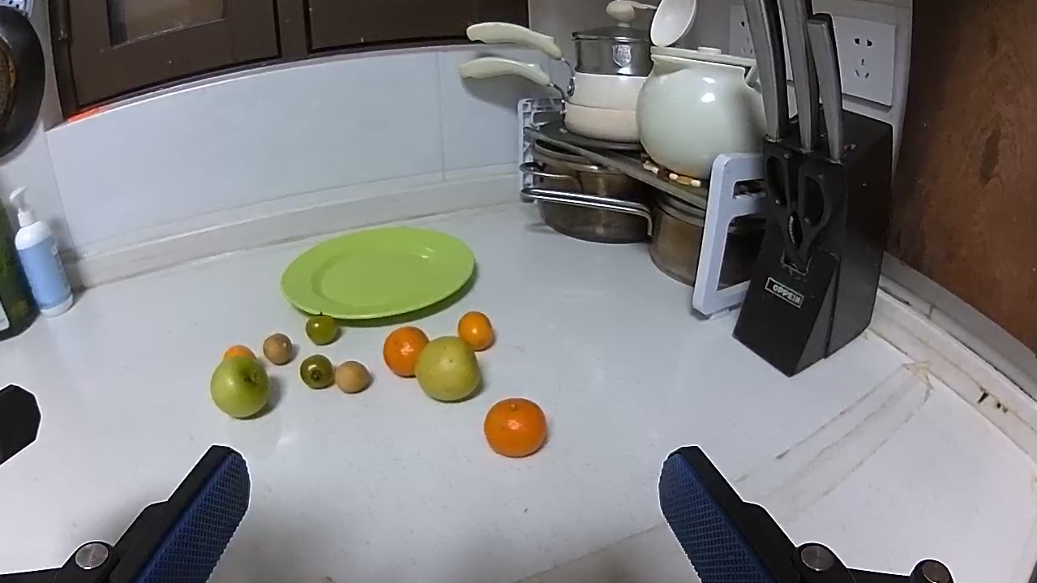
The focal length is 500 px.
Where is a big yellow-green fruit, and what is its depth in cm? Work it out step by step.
Location: (445, 366)
Endpoints: (438, 339), (455, 401)
Size in the image = √((455 - 438)² + (401 - 339)²) = 64 px
Real size ≈ 4.9 cm
Depth = focal length · real size / size in the image = 500 · 4.9 / 64 = 38.3 cm
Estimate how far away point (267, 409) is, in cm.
38.9
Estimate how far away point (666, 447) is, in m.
0.330
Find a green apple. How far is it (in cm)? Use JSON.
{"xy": [237, 387], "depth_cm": 35.9}
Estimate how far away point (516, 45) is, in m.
0.704
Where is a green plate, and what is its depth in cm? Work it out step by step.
Location: (368, 274)
Endpoints: (282, 287), (473, 259)
Size in the image = √((473 - 282)² + (287 - 259)²) = 193 px
Real size ≈ 22.0 cm
Depth = focal length · real size / size in the image = 500 · 22.0 / 193 = 57.0 cm
